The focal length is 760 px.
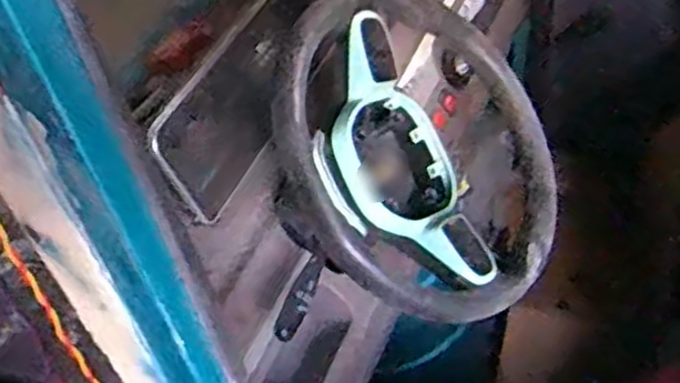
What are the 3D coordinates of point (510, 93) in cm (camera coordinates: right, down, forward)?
(19.6, -11.2, 86.0)

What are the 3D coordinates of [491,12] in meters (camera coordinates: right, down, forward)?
(0.271, -0.318, 1.339)

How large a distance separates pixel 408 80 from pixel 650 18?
574 mm

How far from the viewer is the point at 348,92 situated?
741mm

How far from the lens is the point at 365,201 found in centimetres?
74.6

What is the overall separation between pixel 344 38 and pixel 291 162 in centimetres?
16.5

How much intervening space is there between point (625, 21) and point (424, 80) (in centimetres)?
54.7

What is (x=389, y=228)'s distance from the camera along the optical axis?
737 millimetres

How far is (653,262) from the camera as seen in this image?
3.713ft

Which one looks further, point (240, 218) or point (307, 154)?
point (240, 218)

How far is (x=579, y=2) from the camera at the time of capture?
1459 millimetres

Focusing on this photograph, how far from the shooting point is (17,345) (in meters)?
0.772

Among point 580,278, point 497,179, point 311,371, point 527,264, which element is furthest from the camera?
point 497,179

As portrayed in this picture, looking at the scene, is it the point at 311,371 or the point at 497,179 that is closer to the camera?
the point at 311,371

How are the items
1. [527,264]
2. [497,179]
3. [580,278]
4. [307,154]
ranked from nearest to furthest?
[307,154] < [527,264] < [580,278] < [497,179]

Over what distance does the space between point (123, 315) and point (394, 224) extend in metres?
0.357

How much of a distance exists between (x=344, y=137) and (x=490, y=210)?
0.847 meters

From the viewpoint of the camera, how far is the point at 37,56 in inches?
11.39

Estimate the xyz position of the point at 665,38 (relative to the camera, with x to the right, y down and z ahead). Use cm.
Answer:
(58.0, -27.4, 132.6)

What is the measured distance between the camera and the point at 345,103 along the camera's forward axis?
0.741 meters

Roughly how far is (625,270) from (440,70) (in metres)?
0.447

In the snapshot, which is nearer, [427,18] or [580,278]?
[427,18]

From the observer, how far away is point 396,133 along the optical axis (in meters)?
0.819
